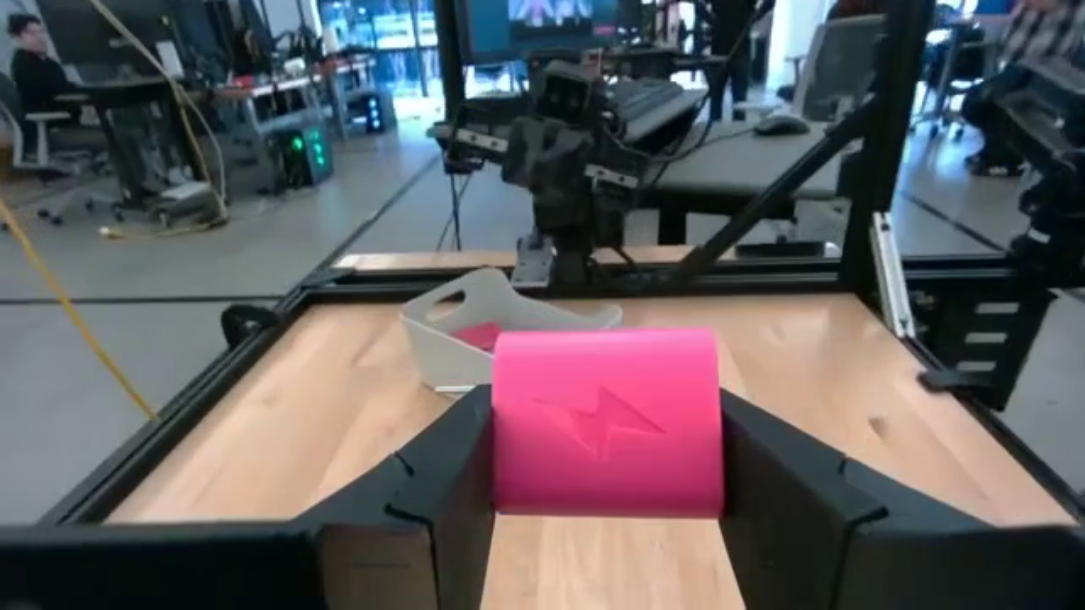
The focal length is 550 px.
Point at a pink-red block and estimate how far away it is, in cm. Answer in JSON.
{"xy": [607, 422], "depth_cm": 9.0}
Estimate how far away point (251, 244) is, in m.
3.38
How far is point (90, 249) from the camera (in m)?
3.44
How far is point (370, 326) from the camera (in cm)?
70.0
